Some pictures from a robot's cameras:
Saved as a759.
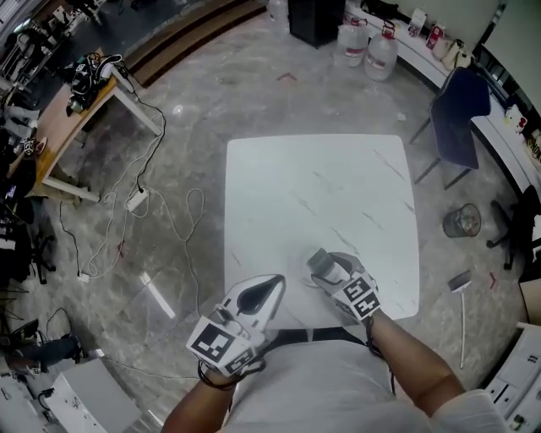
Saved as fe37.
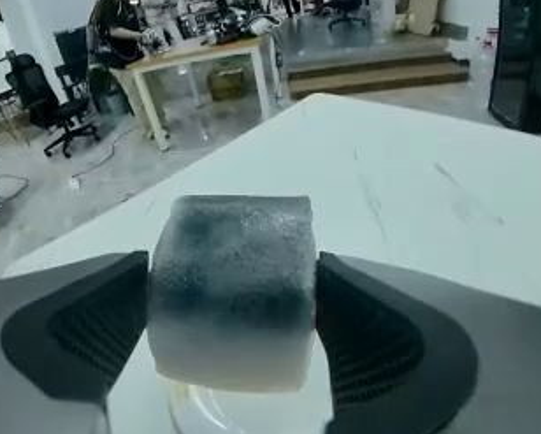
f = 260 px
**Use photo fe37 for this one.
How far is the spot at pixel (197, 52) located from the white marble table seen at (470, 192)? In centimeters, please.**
about 167.8 cm

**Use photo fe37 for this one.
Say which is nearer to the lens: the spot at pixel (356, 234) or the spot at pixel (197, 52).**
the spot at pixel (356, 234)

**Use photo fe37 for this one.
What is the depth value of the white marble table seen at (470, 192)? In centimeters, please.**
about 30.3 cm

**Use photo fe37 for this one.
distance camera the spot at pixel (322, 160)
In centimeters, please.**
about 40.6 cm

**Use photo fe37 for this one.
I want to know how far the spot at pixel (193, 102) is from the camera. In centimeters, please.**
about 294.5 cm

